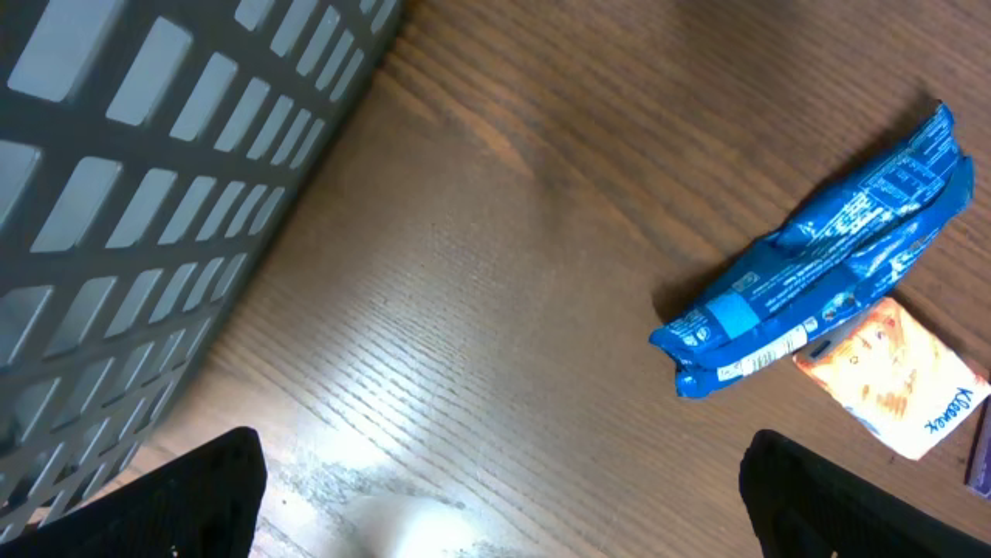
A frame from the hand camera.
- Give the vertical distance between the gripper's pointing direction and the grey basket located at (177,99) in the hand-mounted camera view.
(A) down by 0.06m
(B) up by 0.06m
- B
- Side offset from my fingertips to the small orange packet located at (900,380)?
(A) right by 0.20m
(B) left by 0.20m
- A
- Relative to my fingertips, how far to the side is the grey basket?
(A) left by 0.08m
(B) right by 0.08m
- A
- Is the blue packet located at (813,273) further left than the gripper is?
(A) Yes
(B) No
- B
